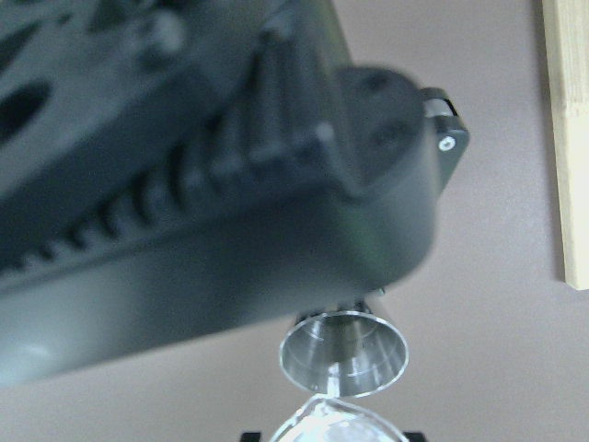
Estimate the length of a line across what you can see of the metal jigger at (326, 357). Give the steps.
True span ≈ 4.6 cm
Edge pixels: (283, 371), (401, 335)
Span in pixels = sqrt((401 - 283)^2 + (371 - 335)^2) = 123 px
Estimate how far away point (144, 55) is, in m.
0.07
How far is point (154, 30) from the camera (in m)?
0.07
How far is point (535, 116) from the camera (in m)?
0.32
